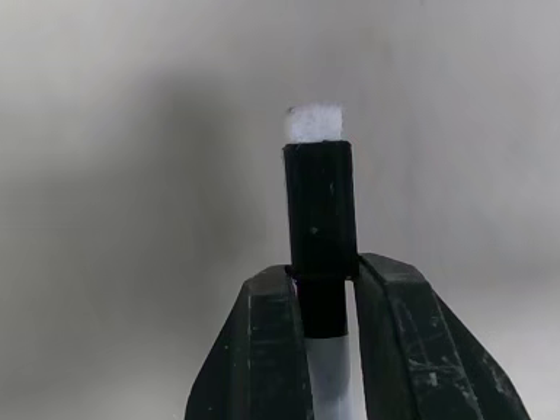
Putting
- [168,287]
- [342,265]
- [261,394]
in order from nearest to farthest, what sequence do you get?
1. [261,394]
2. [342,265]
3. [168,287]

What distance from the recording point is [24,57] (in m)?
0.145

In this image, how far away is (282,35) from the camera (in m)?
0.149

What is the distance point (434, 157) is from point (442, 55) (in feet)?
0.088

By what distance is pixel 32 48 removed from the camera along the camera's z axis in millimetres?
146

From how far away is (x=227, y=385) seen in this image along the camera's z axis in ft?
0.224

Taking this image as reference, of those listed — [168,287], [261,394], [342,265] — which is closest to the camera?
[261,394]

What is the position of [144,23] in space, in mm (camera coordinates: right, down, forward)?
(-35, -48, 148)

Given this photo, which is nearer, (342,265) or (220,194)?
(342,265)

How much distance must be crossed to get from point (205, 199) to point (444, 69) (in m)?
0.070

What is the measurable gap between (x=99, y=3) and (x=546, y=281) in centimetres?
13.5

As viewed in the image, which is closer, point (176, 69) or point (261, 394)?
point (261, 394)

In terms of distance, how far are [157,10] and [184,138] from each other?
35mm

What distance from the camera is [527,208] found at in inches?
5.75

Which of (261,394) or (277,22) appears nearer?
(261,394)

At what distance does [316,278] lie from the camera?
3.88 inches

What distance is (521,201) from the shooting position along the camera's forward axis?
5.75 inches

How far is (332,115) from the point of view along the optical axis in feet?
0.345

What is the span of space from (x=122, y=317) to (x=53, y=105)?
5.7 cm

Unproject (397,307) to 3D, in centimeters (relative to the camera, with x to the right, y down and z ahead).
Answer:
(1.6, 1.3, 7.8)

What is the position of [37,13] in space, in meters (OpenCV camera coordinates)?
(-0.063, -0.051, 0.147)

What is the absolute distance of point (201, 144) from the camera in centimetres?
14.5

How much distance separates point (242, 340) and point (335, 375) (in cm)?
3.3
